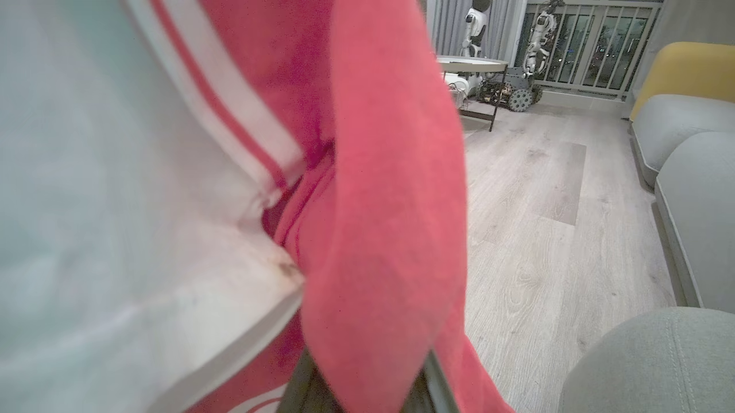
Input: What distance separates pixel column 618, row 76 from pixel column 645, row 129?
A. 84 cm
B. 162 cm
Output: B
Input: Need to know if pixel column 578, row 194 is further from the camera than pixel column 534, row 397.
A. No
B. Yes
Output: B
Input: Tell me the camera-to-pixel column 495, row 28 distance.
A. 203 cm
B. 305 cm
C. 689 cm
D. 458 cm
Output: B
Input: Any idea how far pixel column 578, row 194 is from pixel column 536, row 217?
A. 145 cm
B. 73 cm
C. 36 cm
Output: C
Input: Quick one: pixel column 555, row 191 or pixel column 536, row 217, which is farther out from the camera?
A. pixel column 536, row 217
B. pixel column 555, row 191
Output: B
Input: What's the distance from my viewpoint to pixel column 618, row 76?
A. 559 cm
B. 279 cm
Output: B
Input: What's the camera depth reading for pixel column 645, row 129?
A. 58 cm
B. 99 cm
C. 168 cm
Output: C
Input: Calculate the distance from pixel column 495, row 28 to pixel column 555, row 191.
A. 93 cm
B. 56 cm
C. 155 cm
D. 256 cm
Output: D
